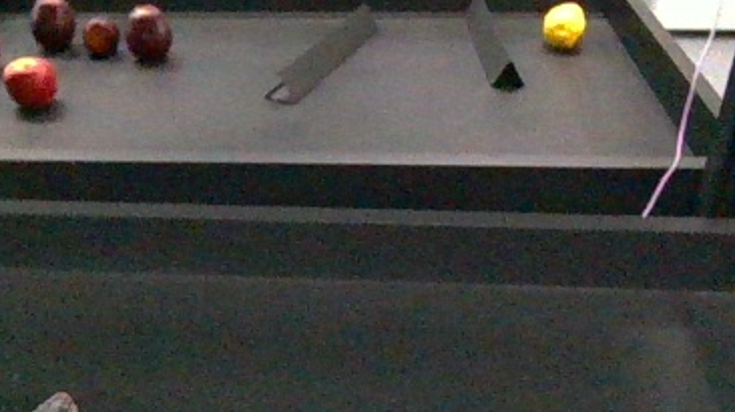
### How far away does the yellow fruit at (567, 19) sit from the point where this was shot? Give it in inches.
50.9 in

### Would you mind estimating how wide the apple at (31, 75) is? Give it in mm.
71 mm

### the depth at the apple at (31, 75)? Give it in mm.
1125 mm

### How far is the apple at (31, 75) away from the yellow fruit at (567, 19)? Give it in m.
0.831 m

